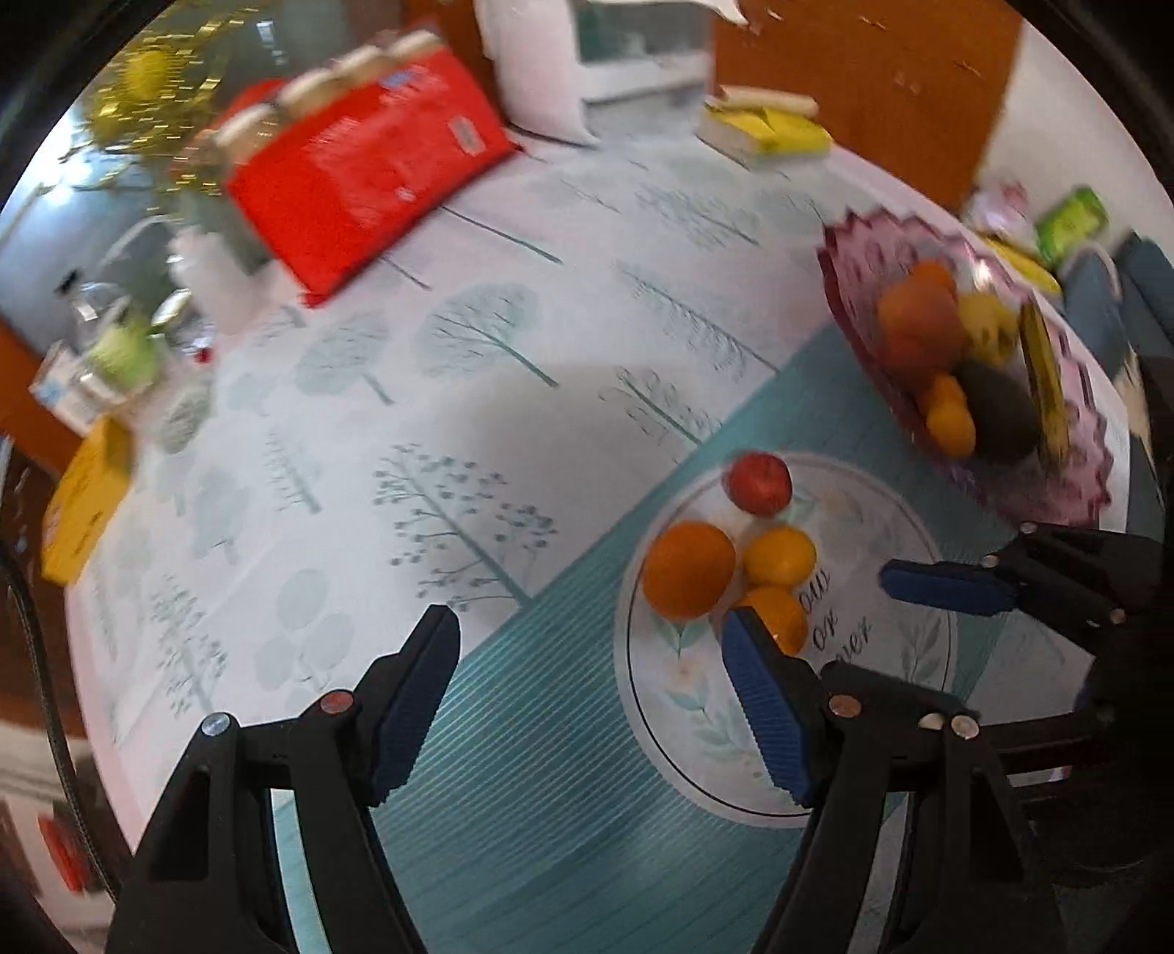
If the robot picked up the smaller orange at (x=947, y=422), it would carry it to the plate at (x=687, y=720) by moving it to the left in the frame.
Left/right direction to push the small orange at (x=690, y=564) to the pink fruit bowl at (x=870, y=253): right.
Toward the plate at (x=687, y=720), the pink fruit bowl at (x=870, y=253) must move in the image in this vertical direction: down.
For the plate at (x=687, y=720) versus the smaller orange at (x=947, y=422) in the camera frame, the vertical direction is down.
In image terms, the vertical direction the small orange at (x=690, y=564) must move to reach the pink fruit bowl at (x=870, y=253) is up.
